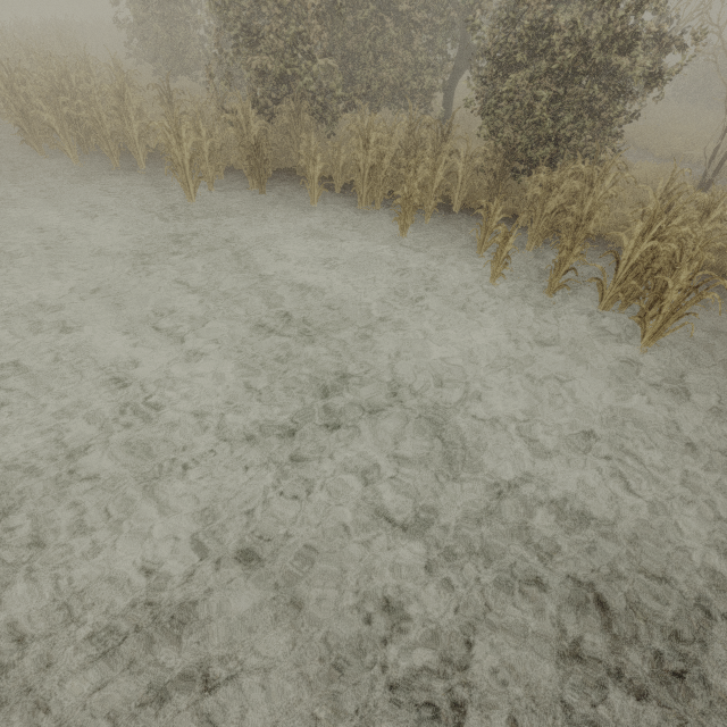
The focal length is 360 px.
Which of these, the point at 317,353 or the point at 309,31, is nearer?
the point at 317,353

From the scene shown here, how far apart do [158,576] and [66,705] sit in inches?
34.9

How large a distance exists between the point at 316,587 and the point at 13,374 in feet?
15.6

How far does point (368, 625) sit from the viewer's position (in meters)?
3.04

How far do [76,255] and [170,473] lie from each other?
5487 mm

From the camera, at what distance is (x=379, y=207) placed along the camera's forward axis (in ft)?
30.0

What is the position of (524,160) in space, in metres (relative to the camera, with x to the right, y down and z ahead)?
(3.91, -4.93, 8.84)

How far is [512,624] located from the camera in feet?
10.2

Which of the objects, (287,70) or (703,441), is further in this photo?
(287,70)

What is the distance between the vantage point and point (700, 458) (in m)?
4.42

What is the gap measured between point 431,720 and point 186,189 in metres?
9.86

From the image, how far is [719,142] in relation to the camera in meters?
9.99

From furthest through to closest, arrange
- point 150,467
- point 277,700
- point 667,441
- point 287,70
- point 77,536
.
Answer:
point 287,70
point 667,441
point 150,467
point 77,536
point 277,700

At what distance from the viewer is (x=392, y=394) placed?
4891mm

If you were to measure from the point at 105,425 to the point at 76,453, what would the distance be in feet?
1.31

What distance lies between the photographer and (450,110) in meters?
14.0

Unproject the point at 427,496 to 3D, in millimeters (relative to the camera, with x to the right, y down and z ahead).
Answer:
(684, 1422, 3873)

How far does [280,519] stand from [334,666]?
1277 millimetres

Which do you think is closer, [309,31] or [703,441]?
[703,441]

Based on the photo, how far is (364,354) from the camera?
17.7 feet

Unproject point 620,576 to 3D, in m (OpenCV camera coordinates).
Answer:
(2.42, 2.00, 3.41)

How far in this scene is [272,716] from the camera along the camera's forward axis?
8.57 ft

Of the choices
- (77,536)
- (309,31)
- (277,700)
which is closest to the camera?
(277,700)
